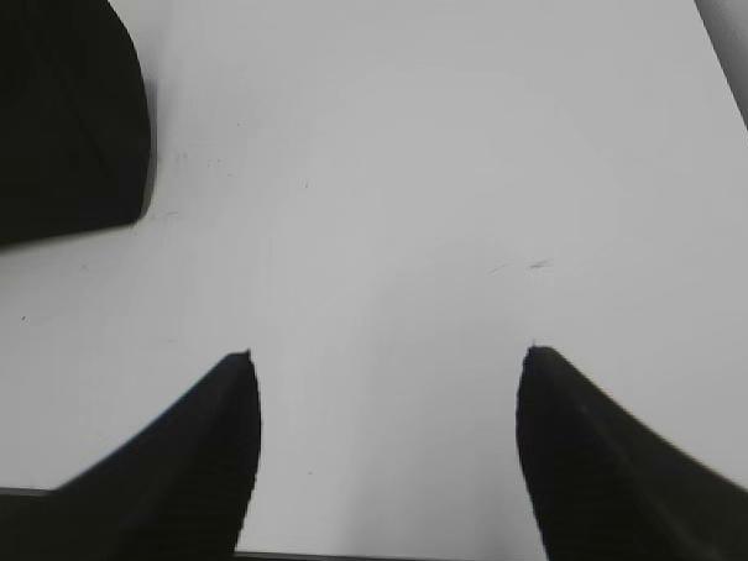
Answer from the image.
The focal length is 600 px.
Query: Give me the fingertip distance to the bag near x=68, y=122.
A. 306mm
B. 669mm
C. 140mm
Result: A
